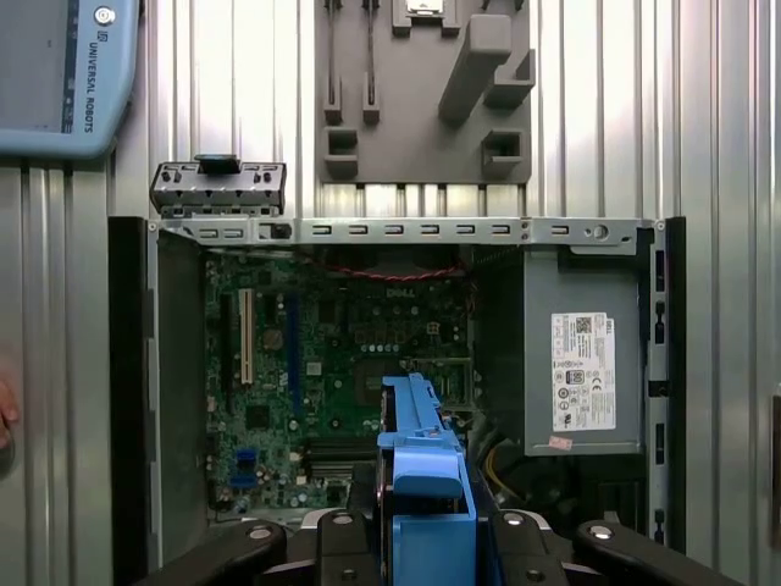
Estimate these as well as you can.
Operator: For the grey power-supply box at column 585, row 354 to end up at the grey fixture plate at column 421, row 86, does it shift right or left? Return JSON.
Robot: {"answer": "left"}
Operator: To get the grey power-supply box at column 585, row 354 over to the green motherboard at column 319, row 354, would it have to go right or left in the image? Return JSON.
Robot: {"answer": "left"}
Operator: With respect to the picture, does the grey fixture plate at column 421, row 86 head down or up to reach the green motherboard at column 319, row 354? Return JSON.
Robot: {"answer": "down"}
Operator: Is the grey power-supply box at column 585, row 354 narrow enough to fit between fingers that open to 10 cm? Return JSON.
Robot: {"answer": true}
